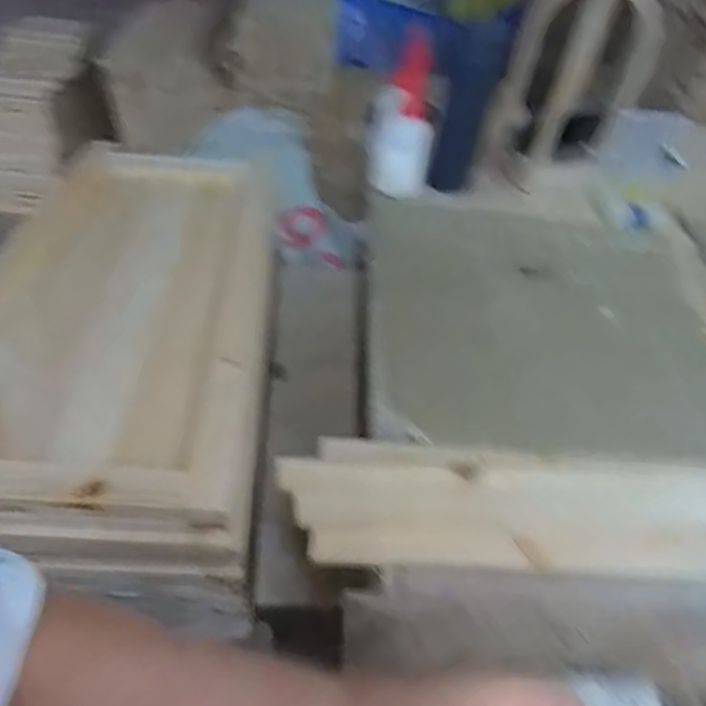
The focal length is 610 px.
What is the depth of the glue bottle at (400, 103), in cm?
78.3
